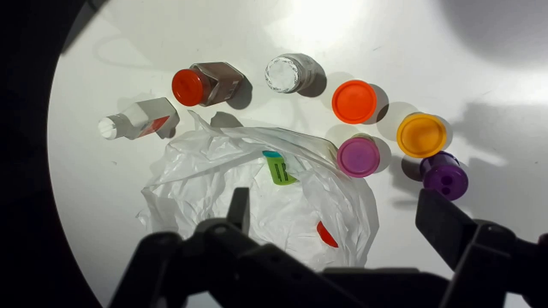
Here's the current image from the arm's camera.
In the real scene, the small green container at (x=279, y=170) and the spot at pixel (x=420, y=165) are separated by 19 cm, point to point.
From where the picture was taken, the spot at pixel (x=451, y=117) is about 39 cm away.
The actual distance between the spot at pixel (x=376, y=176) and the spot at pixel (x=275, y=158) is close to 14 cm.
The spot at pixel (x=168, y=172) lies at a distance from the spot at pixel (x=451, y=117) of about 38 cm.
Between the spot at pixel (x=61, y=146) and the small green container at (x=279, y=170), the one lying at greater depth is the spot at pixel (x=61, y=146).
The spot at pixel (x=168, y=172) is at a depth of 45 cm.
